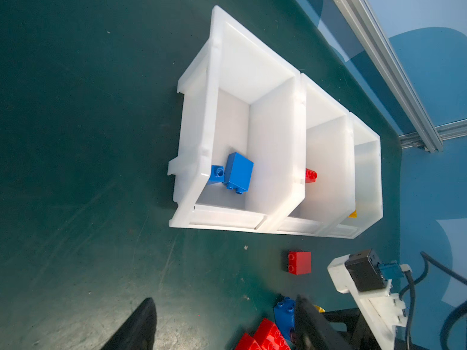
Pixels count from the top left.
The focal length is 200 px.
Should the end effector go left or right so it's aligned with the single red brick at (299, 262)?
Right.

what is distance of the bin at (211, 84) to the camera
Approximately 16.2 centimeters.

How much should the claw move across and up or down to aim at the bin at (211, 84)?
Left 0.9 centimeters, up 8.2 centimeters.

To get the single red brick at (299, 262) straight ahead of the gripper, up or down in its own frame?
Down.

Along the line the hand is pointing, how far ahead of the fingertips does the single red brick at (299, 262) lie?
Approximately 16.1 centimeters.

